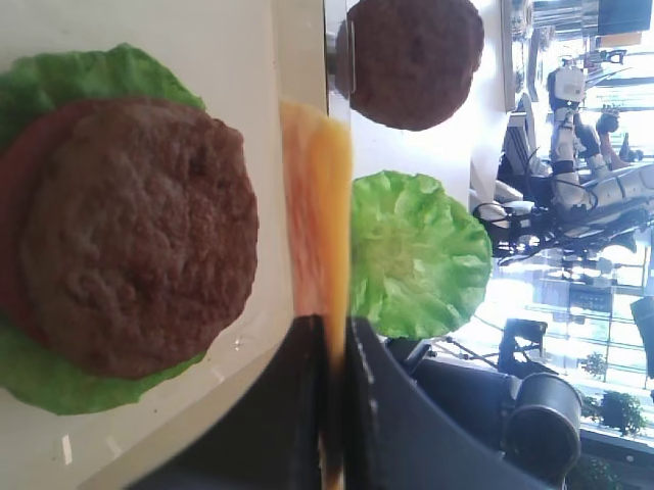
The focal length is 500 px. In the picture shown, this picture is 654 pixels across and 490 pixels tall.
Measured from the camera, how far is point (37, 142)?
0.131 m

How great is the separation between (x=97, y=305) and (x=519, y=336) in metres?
3.761

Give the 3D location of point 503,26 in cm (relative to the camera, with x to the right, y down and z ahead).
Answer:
(37.7, -42.5, 108.6)

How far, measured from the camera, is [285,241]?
0.953 feet

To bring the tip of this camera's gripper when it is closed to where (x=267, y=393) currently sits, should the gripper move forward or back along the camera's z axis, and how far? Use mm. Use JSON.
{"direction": "back", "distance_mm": 39}

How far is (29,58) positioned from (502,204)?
1.508 meters

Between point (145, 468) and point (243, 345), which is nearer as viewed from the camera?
point (145, 468)

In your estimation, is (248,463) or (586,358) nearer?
(248,463)

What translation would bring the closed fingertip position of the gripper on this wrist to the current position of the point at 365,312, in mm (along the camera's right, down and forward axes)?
(25, 35, 230)

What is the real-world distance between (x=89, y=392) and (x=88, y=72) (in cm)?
9.8

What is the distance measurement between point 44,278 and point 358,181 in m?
0.229

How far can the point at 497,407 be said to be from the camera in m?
0.460

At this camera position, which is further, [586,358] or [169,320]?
[586,358]

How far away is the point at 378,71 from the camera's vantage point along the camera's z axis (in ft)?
0.997

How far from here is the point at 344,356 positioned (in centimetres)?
10.1

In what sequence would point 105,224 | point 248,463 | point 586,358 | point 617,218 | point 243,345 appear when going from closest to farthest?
point 248,463 → point 105,224 → point 243,345 → point 617,218 → point 586,358

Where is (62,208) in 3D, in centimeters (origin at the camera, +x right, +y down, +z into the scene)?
(-6.6, -0.4, 12.6)

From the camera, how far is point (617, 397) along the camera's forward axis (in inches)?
149.24

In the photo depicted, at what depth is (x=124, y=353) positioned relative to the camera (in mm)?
142

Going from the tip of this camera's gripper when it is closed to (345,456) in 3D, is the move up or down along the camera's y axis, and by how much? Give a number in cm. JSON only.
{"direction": "down", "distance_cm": 2.0}

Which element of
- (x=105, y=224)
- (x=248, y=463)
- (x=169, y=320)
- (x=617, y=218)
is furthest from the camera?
(x=617, y=218)

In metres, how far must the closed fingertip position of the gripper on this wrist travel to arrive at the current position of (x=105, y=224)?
0.068

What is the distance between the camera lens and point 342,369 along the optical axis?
10.0 cm

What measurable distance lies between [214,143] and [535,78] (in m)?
1.568

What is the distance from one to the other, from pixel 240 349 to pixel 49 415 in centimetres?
10.2

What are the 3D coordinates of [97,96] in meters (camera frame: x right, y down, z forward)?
(-0.071, -0.039, 0.155)

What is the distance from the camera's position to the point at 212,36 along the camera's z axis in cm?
22.7
